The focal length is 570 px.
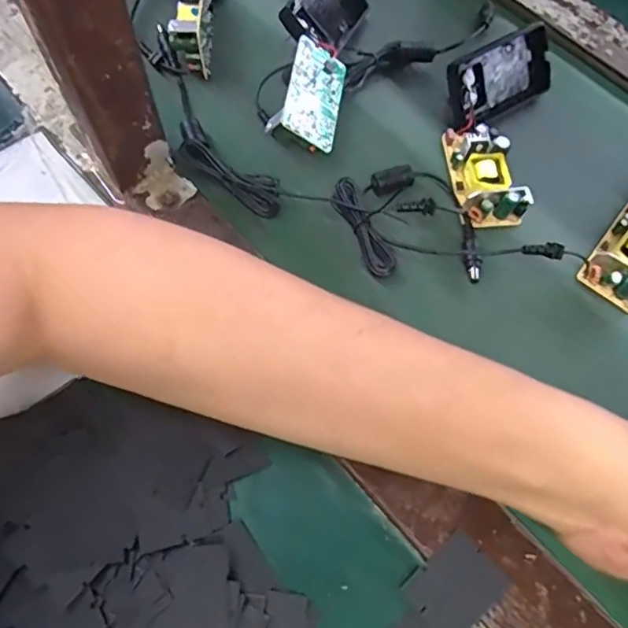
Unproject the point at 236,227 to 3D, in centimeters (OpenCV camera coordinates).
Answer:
(-5.0, -5.6, 36.9)

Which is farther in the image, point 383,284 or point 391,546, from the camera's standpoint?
point 383,284

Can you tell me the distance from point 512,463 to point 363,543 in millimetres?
110

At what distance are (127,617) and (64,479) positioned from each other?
7.2cm

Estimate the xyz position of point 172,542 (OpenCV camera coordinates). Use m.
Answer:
(-0.069, 0.112, 0.279)

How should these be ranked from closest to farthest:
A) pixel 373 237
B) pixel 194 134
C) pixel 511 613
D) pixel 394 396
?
pixel 394 396 < pixel 511 613 < pixel 373 237 < pixel 194 134

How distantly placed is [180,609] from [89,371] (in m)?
0.12

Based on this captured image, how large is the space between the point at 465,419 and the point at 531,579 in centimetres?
12.0

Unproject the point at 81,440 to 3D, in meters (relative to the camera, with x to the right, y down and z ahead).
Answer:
(-0.120, 0.065, 0.295)

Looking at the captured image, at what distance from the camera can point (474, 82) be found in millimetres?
401

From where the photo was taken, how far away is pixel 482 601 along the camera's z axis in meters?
0.28

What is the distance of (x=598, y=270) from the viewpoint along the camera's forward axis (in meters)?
0.35

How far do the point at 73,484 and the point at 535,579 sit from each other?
23.3 centimetres

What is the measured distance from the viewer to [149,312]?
0.23m

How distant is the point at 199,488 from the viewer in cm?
29.1

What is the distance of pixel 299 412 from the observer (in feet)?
0.79

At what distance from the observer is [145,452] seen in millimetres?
290

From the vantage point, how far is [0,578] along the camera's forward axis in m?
0.26

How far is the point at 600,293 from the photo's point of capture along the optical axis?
1.167 feet

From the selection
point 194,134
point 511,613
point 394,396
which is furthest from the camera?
point 194,134

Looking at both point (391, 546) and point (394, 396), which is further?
point (391, 546)

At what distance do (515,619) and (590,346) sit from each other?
18.2 cm

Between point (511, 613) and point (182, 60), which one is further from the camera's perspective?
point (182, 60)
